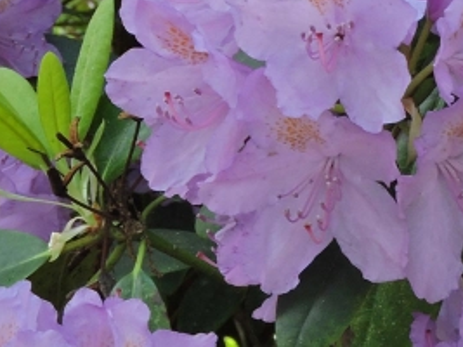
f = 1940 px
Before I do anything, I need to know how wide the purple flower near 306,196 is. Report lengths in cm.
5.9 cm
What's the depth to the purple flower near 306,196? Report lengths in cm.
59.9 cm
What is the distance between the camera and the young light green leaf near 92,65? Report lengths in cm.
66.8 cm
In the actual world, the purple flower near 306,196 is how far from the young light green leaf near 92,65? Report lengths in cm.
10.9 cm
